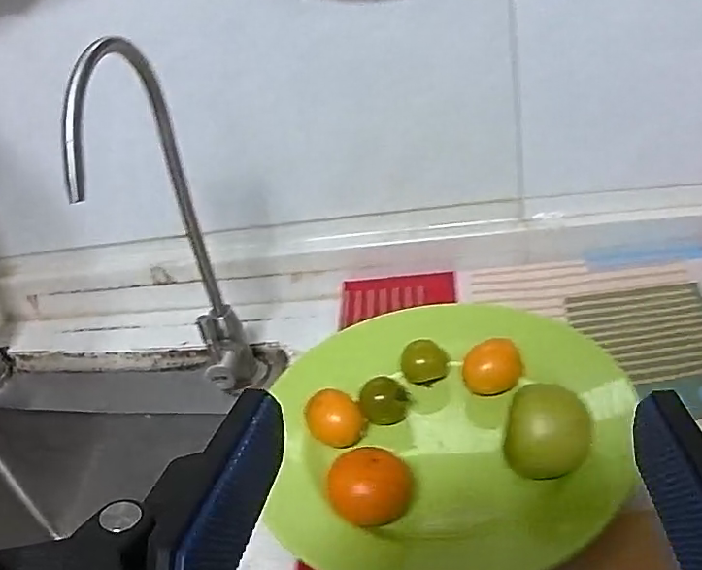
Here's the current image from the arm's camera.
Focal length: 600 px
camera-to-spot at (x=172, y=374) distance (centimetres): 46.0
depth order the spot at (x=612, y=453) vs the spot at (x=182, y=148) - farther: spot at (x=182, y=148)
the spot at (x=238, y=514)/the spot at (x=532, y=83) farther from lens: spot at (x=532, y=83)
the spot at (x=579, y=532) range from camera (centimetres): 24.6
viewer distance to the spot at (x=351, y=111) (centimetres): 42.2
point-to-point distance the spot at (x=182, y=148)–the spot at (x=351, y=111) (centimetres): 14.1
